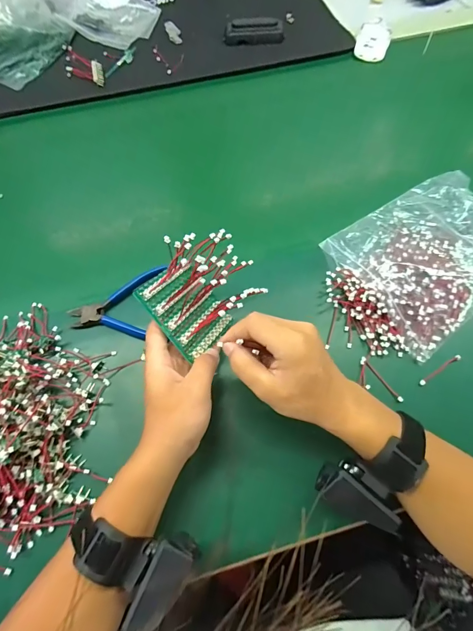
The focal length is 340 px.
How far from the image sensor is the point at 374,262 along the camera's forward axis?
40.5cm

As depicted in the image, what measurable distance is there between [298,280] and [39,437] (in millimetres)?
324

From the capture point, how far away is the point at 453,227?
1.414 ft

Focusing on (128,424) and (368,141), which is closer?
(128,424)

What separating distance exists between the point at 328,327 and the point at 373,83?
0.52 m

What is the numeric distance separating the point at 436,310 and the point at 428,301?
13 millimetres

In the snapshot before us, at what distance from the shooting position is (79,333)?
15.43 inches

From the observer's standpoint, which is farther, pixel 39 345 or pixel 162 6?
pixel 162 6

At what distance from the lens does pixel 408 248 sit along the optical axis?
1.360 feet

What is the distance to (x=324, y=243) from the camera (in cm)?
40.3

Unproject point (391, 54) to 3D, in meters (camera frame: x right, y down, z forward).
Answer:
(0.283, -0.477, 0.628)

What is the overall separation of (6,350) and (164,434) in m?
0.22

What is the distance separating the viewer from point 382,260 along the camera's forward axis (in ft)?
1.35

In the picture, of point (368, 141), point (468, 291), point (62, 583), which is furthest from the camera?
point (368, 141)

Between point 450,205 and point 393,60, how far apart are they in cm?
37.0

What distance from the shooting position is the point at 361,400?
28.9 centimetres

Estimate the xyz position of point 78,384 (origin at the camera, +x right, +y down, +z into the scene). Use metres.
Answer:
(-0.168, 0.074, 0.366)

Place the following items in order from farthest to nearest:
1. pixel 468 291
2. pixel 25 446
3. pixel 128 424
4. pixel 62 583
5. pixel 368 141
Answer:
pixel 368 141
pixel 468 291
pixel 128 424
pixel 25 446
pixel 62 583

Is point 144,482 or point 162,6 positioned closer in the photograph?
point 144,482

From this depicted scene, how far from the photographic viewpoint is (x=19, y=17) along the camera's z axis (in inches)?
23.45

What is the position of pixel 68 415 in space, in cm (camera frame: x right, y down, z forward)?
(-16.8, 10.0, 34.4)

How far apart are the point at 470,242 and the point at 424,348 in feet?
0.52

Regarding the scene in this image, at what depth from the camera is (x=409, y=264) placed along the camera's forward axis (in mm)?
402
